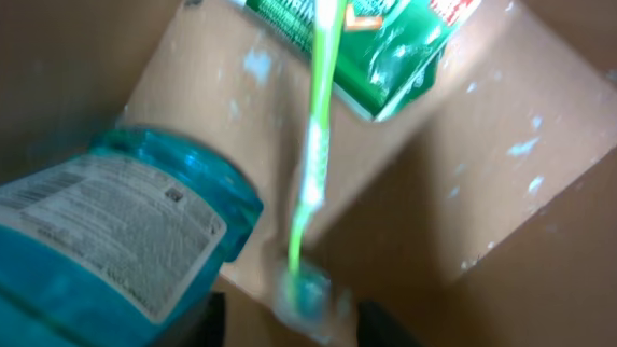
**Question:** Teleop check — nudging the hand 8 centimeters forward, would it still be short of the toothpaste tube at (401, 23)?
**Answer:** No

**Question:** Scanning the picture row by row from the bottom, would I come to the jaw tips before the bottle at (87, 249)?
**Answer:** Yes.

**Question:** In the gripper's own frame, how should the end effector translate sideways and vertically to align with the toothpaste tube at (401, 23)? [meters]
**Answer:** You'd move 0.038 meters to the right and 0.070 meters up.

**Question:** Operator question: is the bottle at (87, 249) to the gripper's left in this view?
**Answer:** Yes

